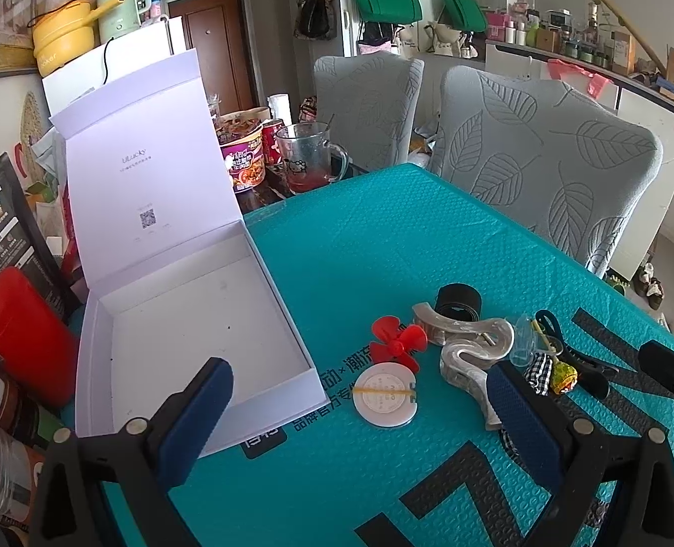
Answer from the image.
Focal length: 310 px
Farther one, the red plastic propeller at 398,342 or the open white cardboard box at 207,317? Farther: the open white cardboard box
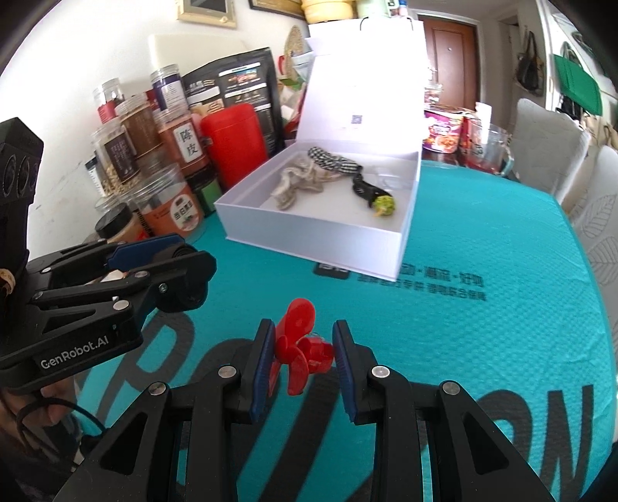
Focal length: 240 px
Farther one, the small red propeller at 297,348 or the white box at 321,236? Farther: the white box
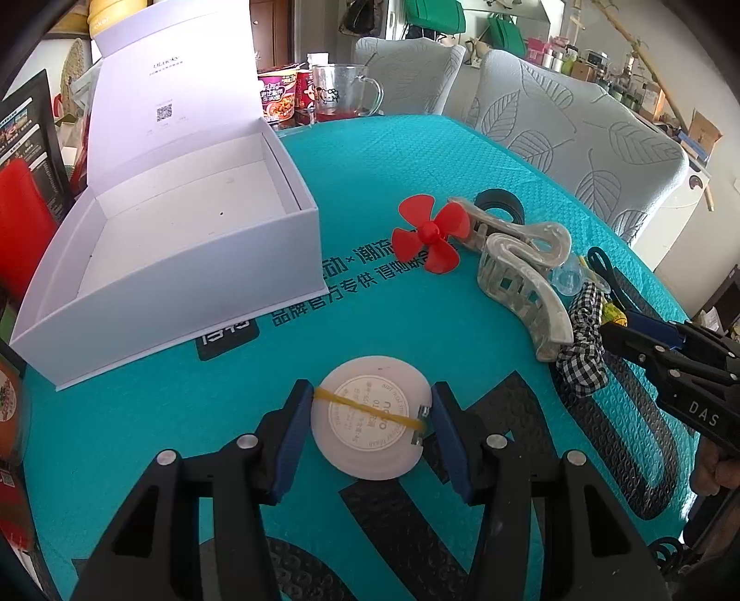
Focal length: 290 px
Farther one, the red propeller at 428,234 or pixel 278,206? Farther: pixel 278,206
